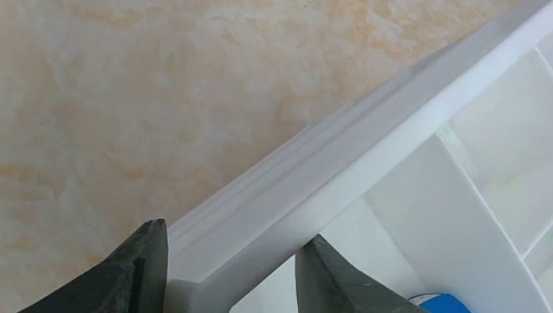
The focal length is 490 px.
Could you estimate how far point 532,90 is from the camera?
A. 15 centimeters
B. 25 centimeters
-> B.
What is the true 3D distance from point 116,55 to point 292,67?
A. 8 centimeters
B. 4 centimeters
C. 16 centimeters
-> C.
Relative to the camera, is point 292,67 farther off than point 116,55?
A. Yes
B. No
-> A.
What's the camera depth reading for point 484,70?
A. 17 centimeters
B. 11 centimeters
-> A.
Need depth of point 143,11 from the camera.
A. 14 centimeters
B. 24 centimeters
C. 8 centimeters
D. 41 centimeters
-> D.
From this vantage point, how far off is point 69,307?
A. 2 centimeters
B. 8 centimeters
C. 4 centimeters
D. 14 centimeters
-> B.
